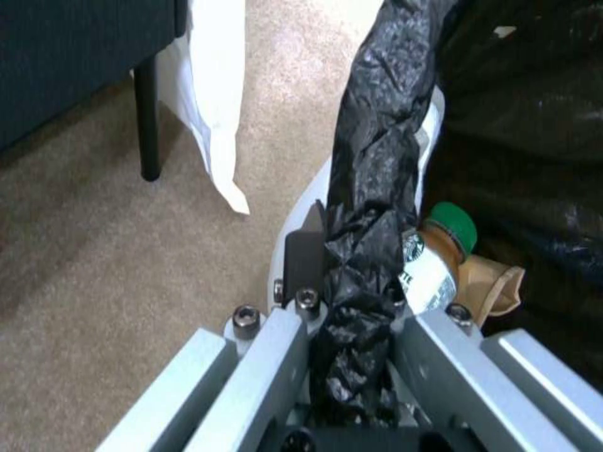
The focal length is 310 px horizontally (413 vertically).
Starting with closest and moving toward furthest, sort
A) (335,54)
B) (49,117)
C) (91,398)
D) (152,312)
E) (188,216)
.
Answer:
(49,117) < (91,398) < (152,312) < (188,216) < (335,54)

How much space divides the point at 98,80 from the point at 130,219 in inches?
7.99

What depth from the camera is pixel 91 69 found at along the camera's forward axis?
253mm

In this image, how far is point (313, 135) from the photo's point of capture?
622mm

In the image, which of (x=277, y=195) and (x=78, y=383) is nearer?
(x=78, y=383)

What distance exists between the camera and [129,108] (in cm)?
49.2

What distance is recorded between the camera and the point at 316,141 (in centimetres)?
61.7

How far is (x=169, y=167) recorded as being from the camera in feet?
1.587

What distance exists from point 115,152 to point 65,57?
250 millimetres

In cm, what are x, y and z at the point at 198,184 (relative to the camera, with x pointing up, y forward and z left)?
(4.9, 49.2, 16.4)

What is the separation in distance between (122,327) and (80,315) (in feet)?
0.157

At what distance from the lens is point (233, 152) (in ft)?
1.541

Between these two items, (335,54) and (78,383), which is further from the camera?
(335,54)

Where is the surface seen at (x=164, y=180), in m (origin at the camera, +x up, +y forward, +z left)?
(0.052, 0.473, 0.210)

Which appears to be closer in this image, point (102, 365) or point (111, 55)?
point (111, 55)

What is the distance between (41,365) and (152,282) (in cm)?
13.1

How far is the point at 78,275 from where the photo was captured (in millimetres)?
386

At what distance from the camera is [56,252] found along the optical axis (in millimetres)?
386

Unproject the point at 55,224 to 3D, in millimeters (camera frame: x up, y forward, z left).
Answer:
(1, 396, 319)

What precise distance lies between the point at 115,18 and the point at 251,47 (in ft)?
1.464

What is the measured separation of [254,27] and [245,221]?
1.273 ft

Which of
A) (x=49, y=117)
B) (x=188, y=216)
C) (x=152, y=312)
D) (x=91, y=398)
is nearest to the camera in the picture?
(x=49, y=117)

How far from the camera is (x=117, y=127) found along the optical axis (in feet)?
1.551
